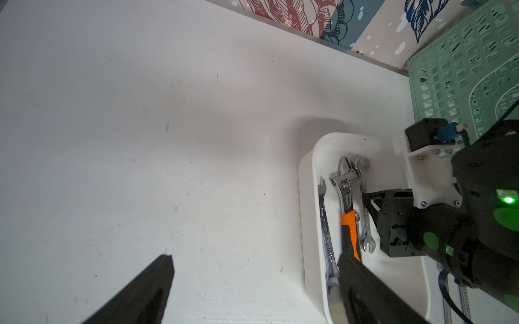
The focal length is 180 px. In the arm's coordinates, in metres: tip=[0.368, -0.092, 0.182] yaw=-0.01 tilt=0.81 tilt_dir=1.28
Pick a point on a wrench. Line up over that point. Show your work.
Wrench: at (368, 242)
Where the gripper would land: (221, 233)
Error right in the picture ~ 0.233 m
Error up in the picture ~ -0.016 m
Picture right, in the arm's axes = (cos(yaw), sin(yaw)) = (cos(-0.01), sin(-0.01)) = (1.000, -0.010)
Picture up, in the arm's axes = (-sin(yaw), cos(yaw)) = (0.010, 1.000)
Move = error right * picture right + error up * picture up = 0.233 * (1.000, -0.010) + (-0.016) * (0.010, 1.000) = (0.233, -0.018) m
Goal = tip + move = (0.368, -0.092) + (0.233, -0.018) = (0.601, -0.110) m
Length of the move = sqrt(0.233**2 + (-0.018)**2) = 0.234 m
Lined up before the move (within 0.02 m)? 0.234 >= 0.02, so no
